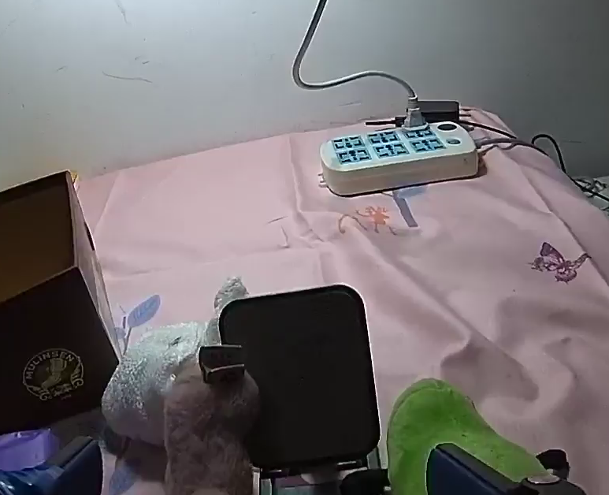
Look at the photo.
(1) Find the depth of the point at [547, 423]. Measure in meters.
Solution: 0.335 m.
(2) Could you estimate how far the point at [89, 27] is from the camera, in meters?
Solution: 0.690 m.
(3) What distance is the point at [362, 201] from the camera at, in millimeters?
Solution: 621 mm.
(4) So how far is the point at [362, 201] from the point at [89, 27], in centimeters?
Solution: 41.7 cm.
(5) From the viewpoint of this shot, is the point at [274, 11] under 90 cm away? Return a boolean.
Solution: True
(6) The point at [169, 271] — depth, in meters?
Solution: 0.549 m.
